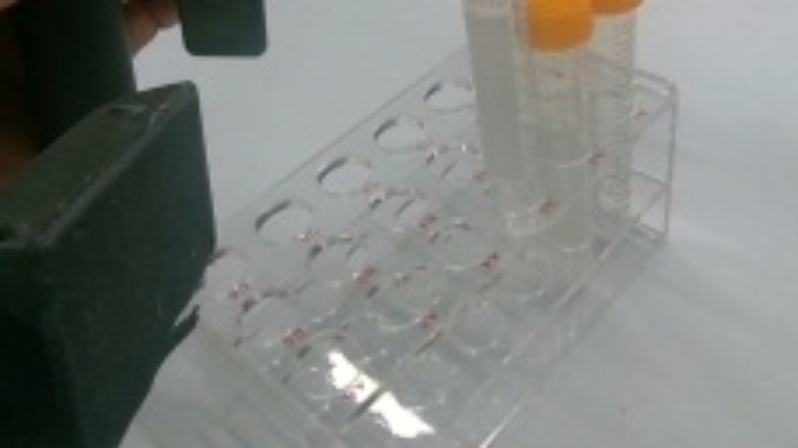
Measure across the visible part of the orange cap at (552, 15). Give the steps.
True size ~ 1.5 cm
Opposite edges: (530, 18), (590, 12)
Size in pixels = sqrt((590 - 530)**2 + (18 - 12)**2) = 60 px
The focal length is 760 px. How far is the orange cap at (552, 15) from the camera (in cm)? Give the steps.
Depth = focal length * true size / size in pixels = 760 * 1.5 / 60 = 19.0 cm
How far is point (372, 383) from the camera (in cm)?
18.1
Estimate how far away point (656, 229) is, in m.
0.285
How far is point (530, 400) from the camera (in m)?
0.243
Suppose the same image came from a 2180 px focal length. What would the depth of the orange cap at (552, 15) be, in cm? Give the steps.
Depth = focal length * true size / size in pixels = 2180 * 1.5 / 60 = 54.5 cm
